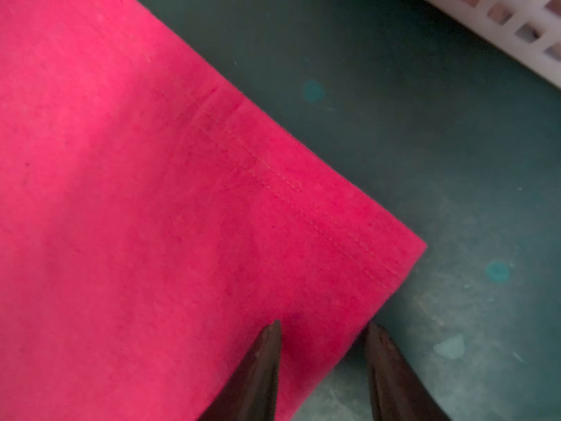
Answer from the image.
Question: How far are the pincers' tips from the cloth near x=166, y=227?
1. 2.6 centimeters
2. 1.5 centimeters
3. 4.5 centimeters
4. 7.9 centimeters
Answer: 4

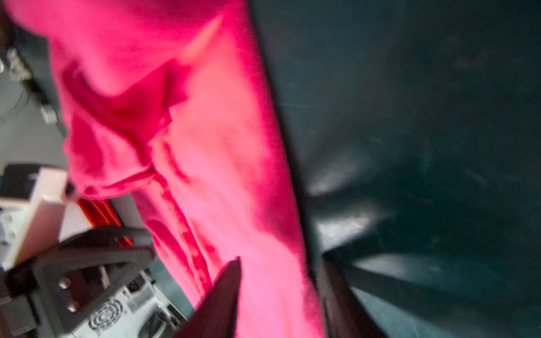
Question: How far are the pincers' tips from the cloth near x=173, y=136?
1. 4.2 centimeters
2. 14.0 centimeters
3. 6.3 centimeters
4. 9.4 centimeters
Answer: 4

